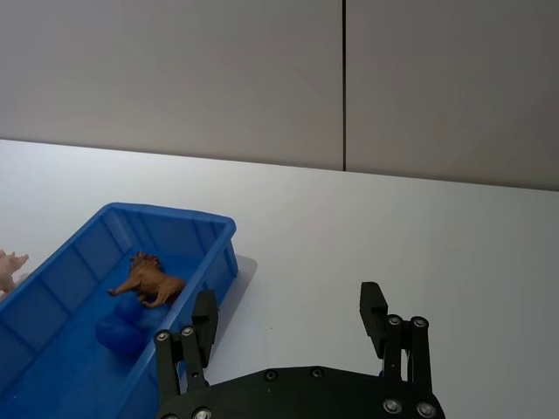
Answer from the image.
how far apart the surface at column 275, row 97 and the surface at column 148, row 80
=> approx. 23.1 centimetres
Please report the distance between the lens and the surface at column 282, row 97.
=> approx. 51.4 centimetres
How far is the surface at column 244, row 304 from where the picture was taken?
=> approx. 37.1 centimetres
